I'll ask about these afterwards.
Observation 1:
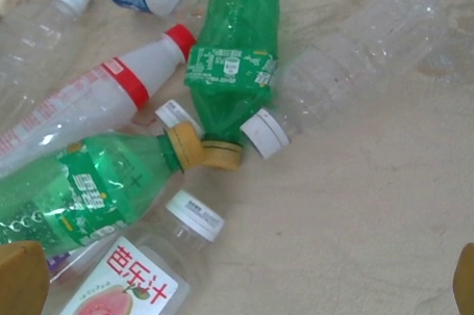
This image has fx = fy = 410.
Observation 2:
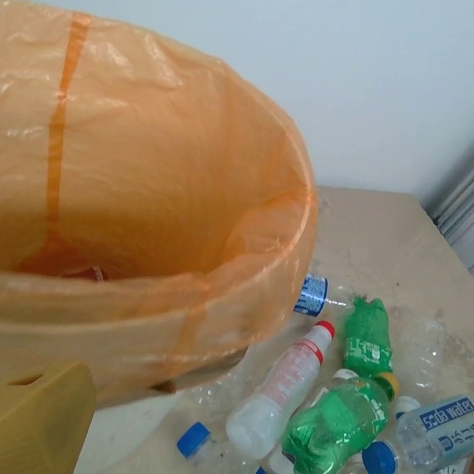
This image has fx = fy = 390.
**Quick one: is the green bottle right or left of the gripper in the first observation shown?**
left

